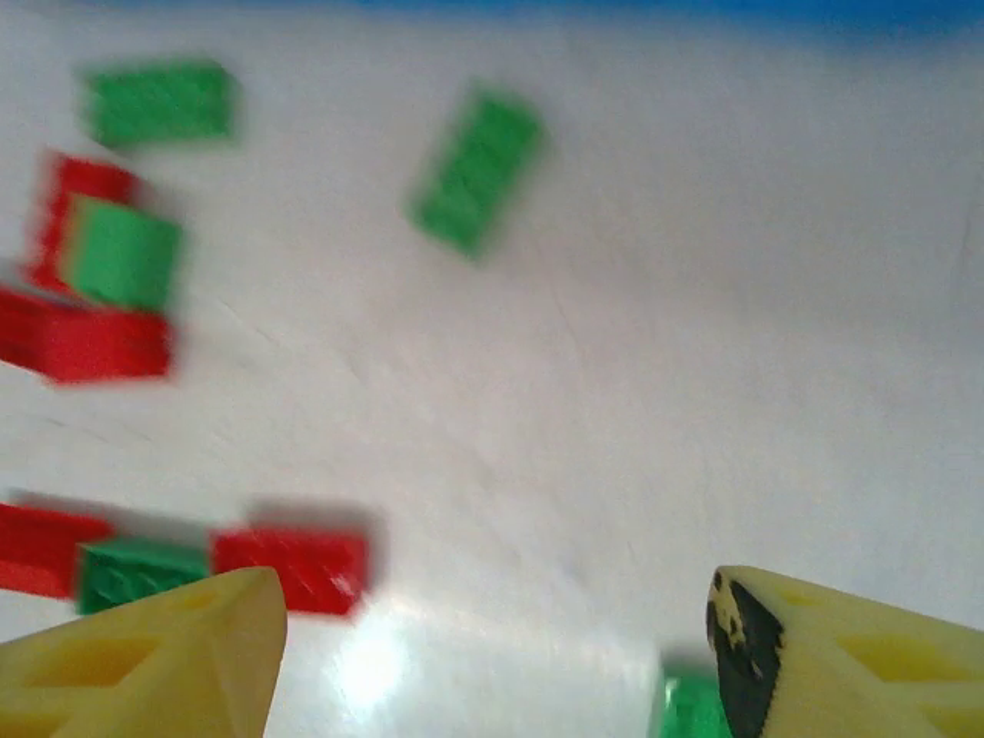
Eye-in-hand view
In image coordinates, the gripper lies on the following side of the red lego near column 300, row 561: right.
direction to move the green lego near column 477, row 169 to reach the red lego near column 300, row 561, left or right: left
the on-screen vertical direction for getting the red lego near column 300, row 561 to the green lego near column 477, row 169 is up
